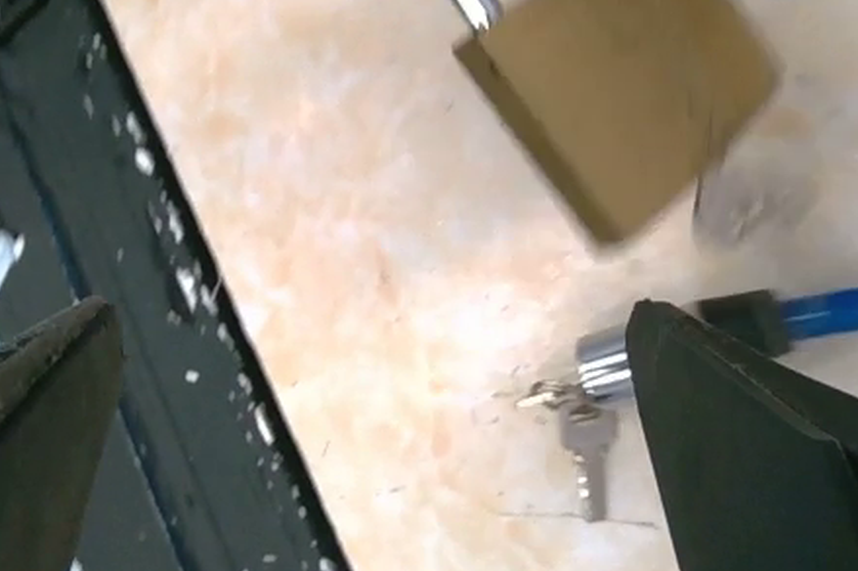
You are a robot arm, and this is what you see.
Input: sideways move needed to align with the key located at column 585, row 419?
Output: 6.4 centimeters to the right
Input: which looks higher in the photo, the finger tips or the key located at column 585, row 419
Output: the finger tips
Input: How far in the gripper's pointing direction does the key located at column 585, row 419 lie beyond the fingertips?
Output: 4.5 centimeters
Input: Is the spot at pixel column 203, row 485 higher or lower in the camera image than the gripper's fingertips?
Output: lower
